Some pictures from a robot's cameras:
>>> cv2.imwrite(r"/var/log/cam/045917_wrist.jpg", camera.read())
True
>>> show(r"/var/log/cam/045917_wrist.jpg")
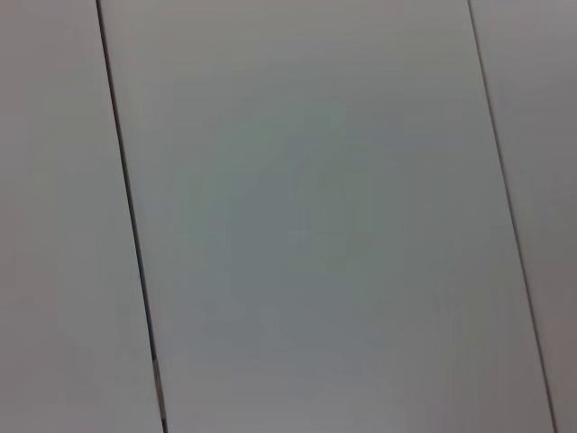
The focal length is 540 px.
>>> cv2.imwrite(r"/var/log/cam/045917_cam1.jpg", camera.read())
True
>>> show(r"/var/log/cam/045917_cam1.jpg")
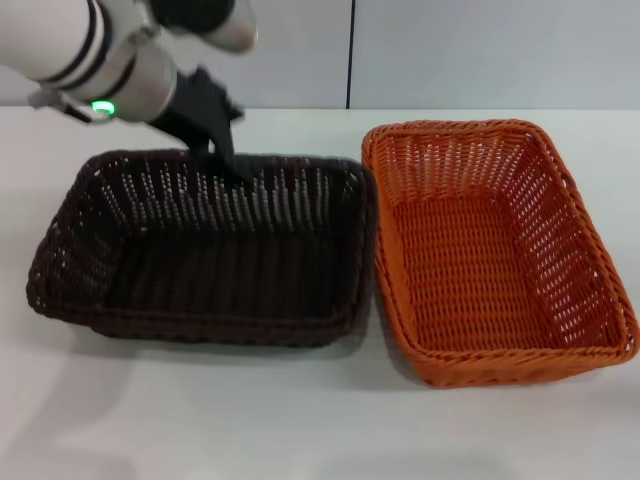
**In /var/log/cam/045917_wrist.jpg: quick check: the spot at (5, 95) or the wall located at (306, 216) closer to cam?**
That would be the spot at (5, 95).

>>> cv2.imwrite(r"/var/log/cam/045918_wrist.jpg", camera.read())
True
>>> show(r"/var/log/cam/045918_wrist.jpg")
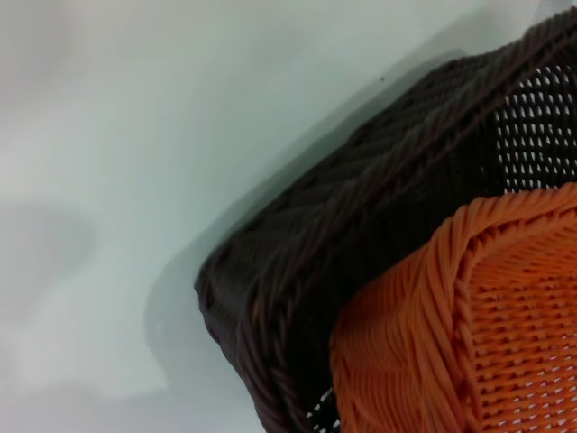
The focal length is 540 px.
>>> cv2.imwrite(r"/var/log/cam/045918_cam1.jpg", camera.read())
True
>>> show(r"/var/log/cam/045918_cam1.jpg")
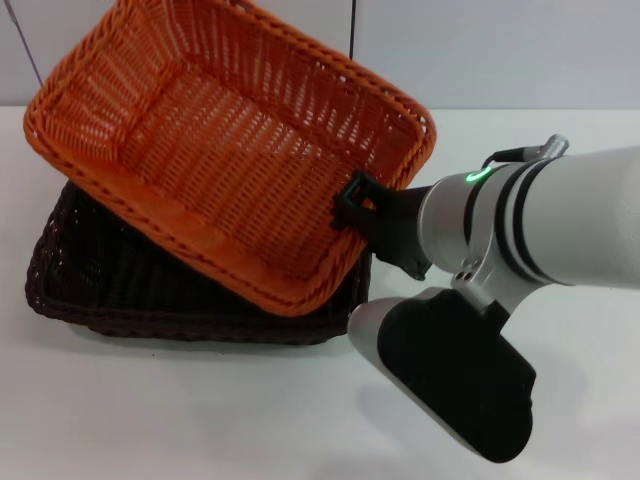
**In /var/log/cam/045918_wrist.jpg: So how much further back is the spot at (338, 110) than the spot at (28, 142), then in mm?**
Just about 69 millimetres.

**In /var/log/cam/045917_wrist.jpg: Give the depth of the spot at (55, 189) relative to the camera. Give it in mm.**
406 millimetres.

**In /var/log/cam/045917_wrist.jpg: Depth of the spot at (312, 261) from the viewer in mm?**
Approximately 469 millimetres.

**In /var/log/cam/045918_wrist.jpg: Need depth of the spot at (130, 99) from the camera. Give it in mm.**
Close to 225 millimetres.

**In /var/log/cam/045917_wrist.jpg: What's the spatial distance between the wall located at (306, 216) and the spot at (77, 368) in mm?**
Around 213 millimetres.

